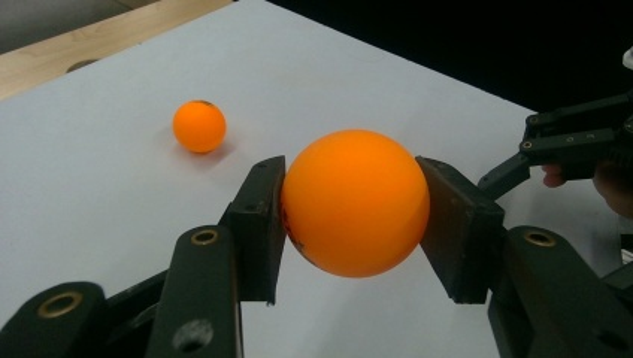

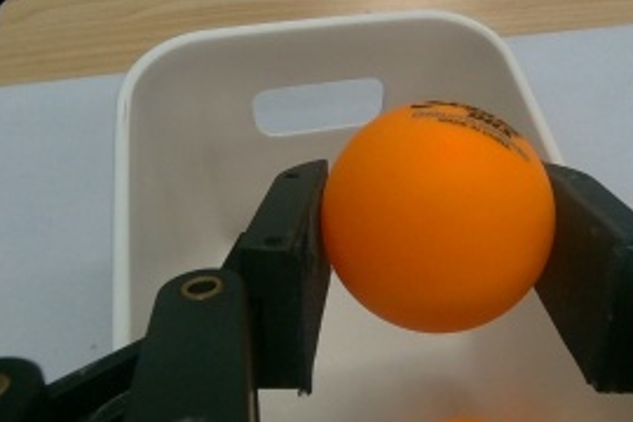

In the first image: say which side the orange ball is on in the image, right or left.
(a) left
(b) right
(a) left
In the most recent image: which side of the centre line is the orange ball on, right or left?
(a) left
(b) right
(b) right
